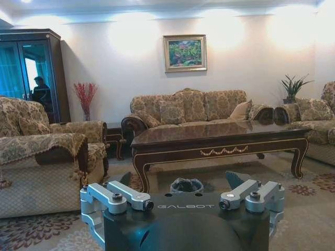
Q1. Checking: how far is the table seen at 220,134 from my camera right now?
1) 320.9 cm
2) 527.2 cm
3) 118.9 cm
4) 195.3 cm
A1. 4

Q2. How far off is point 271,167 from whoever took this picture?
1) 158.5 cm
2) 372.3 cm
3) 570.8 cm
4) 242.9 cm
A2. 4

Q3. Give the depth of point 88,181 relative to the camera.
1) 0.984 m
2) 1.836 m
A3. 2

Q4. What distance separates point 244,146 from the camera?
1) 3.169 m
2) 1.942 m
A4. 2

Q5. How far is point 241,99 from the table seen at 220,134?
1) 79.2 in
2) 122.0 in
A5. 1

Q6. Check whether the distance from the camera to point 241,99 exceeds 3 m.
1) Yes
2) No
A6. 1

